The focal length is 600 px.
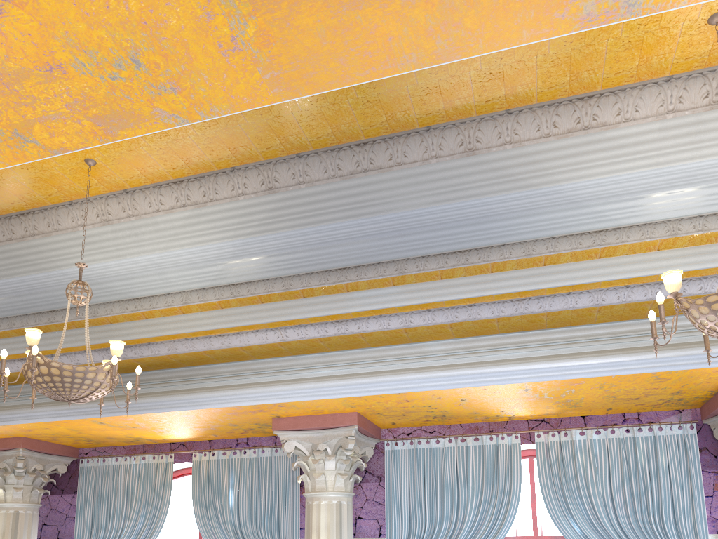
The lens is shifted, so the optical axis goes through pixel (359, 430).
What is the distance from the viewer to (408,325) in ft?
18.7

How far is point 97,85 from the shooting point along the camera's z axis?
1.96 m

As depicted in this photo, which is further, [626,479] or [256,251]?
[626,479]

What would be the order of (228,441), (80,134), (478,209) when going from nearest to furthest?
(80,134), (478,209), (228,441)

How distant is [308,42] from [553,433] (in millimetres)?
5929

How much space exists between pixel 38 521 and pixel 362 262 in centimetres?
681

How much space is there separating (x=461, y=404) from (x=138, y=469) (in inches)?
191

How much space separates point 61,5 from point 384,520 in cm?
646

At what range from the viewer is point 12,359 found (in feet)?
22.7

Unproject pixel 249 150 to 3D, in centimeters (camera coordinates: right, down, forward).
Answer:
(-89, -229, 491)

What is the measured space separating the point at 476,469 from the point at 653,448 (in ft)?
6.48

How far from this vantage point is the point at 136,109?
6.79 ft

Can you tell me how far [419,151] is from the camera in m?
4.72

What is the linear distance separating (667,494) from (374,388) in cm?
349

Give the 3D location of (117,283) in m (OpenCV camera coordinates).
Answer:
(-2.45, -1.50, 6.09)

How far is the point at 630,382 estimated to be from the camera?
18.5 feet

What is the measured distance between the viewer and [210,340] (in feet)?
20.4

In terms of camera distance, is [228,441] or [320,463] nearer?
[320,463]

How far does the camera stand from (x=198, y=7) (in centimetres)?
168

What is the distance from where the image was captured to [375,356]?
6321mm

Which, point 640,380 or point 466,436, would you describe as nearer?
point 640,380

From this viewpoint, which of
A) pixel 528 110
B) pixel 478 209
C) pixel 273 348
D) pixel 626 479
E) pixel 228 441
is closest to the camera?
pixel 528 110

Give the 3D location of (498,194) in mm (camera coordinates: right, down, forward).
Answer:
(1093, -1859, 4714)
